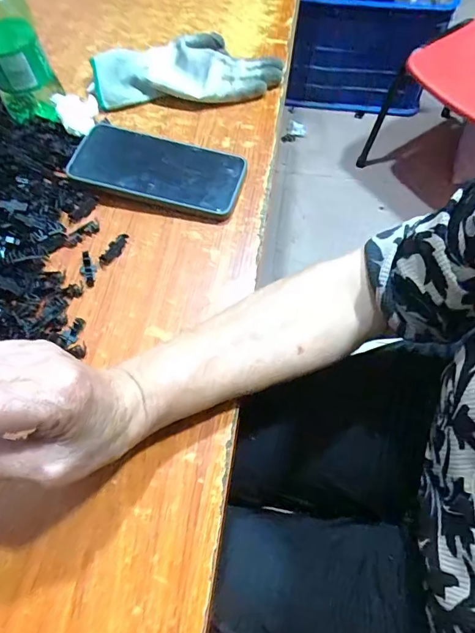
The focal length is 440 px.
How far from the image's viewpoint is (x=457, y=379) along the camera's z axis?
11.42 inches

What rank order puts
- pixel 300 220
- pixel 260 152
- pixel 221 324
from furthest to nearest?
pixel 300 220 → pixel 260 152 → pixel 221 324

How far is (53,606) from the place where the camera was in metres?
0.275

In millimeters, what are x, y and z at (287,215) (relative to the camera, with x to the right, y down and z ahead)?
(139, -281, 1221)

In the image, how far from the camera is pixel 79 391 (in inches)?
8.97

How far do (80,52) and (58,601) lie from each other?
58.9 centimetres

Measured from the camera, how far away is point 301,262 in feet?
3.919

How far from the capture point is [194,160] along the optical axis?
0.437m

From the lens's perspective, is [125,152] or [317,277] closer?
[317,277]

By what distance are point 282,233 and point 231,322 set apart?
2.993ft

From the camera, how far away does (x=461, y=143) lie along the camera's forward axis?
45.59 inches

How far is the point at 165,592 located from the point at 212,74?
0.487 metres

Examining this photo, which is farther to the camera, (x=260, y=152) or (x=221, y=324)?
(x=260, y=152)

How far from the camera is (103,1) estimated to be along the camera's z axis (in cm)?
60.9

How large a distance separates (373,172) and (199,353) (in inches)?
46.49

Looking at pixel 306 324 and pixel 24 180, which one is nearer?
pixel 306 324

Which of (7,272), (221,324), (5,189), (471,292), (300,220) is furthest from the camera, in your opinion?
(300,220)

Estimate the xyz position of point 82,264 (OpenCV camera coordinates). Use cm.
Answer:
(-13.8, -4.7, 39.3)

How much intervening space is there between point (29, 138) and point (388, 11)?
3.808 ft

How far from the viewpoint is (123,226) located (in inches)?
16.39

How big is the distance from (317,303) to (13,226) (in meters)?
0.277

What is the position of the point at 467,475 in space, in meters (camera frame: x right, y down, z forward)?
(0.142, 0.098, 0.272)

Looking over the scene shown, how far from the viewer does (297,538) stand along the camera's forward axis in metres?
0.391
